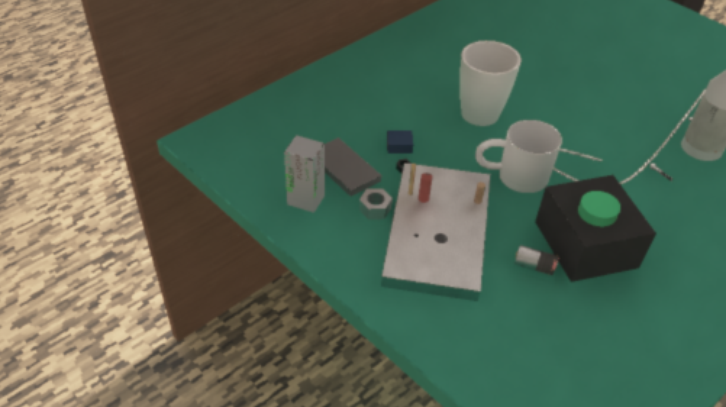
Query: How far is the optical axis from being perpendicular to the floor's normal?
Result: ~44 deg
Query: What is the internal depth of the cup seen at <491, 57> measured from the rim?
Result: ~10 centimetres
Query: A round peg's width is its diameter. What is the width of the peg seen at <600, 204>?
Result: ~5 centimetres
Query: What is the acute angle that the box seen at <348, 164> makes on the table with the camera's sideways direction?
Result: ~52 deg
